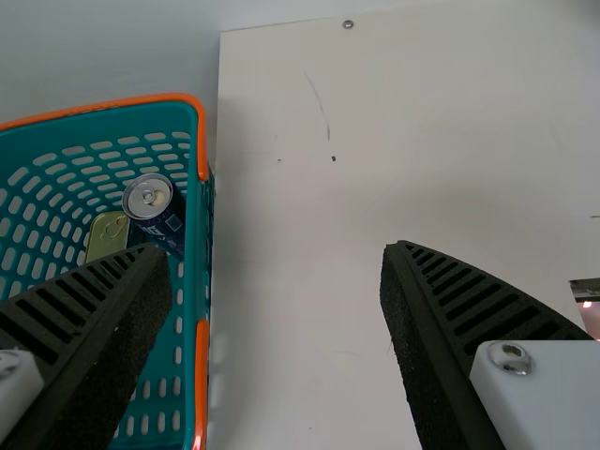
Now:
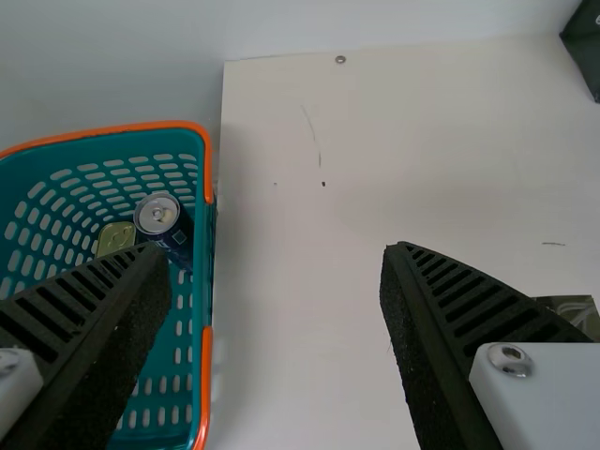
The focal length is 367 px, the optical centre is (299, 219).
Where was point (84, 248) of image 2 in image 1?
[76, 241]
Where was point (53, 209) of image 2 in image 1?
[39, 198]
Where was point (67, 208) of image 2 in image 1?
[55, 197]
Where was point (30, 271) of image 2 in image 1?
[12, 265]
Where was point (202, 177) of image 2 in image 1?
[196, 152]
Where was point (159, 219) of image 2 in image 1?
[150, 203]
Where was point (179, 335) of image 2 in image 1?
[179, 332]
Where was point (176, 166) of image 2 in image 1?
[170, 147]
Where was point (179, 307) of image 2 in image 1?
[179, 303]
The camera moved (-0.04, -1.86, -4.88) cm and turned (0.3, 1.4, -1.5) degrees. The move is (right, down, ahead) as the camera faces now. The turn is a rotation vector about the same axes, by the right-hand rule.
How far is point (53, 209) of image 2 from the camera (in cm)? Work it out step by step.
Same point in image 1: (39, 198)
Lens distortion: small
With the camera's turn undone = (39, 198) rotated by (-0.3, -1.4, 1.5) degrees = (26, 193)
Shift in x = 26 - 53 = -27 px
Pixels from centre = 26 - 299 = -273 px
Depth = (focal length * move right - pixels from centre * move ahead) / shift = (367 * (-0.04) - (-273) * (-4.88)) / (-27) = (-14.68 - 1332.24) / (-27) = -1346.92 / (-27) = 49.9 cm
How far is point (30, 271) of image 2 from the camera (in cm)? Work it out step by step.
Same point in image 1: (12, 265)
Lens distortion: small
With the camera's turn undone = (12, 265) rotated by (-0.3, -1.4, 1.5) degrees = (-4, 260)
Shift in x = -4 - 30 = -34 px
Pixels from centre = -4 - 299 = -303 px
Depth = (focal length * move right - pixels from centre * move ahead) / shift = (367 * (-0.04) - (-303) * (-4.88)) / (-34) = (-14.68 - 1478.64) / (-34) = -1493.32 / (-34) = 43.9 cm
